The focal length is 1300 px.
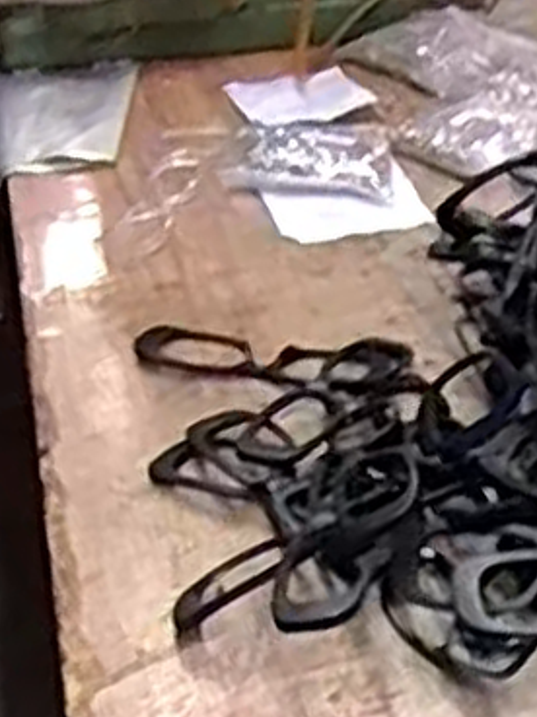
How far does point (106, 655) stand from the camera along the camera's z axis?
630 mm

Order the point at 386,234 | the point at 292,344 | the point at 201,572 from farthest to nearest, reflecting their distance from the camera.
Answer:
the point at 386,234, the point at 292,344, the point at 201,572

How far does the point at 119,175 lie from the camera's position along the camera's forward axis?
1.070 m

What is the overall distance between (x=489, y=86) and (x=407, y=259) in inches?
11.59

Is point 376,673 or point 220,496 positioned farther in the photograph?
point 220,496

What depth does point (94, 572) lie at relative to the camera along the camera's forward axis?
682mm

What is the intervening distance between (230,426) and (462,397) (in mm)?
146

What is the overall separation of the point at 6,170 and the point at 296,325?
35.0cm

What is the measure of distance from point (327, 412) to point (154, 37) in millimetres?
631

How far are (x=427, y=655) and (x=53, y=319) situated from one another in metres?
0.393

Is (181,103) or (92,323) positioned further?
(181,103)

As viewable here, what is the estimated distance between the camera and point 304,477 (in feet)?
2.290

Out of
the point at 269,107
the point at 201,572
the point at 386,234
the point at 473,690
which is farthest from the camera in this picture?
the point at 269,107

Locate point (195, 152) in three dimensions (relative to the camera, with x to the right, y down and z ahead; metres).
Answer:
(-0.062, -0.175, 1.098)

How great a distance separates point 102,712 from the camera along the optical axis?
60.4cm

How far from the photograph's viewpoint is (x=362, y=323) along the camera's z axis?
2.876 ft

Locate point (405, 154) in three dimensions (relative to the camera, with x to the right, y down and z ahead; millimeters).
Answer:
(114, -170, 1068)

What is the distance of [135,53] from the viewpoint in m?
1.289

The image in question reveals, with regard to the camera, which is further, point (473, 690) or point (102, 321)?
point (102, 321)

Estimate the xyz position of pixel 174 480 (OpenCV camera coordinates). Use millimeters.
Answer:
(-51, 66, 733)

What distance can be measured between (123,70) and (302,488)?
70.6 cm

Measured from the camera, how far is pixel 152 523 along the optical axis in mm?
709

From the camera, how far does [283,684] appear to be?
60.9 cm
